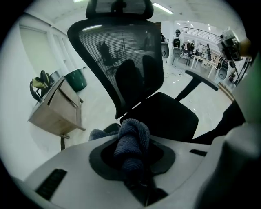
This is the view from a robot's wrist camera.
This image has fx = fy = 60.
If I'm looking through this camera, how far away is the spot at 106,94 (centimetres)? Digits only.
135.6
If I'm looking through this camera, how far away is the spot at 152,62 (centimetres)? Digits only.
32.3
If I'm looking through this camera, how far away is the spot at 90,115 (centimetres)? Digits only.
105.0
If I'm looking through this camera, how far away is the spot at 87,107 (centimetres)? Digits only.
118.1
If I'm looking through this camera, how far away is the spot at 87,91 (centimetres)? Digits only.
160.3
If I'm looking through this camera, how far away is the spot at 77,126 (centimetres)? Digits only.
72.3
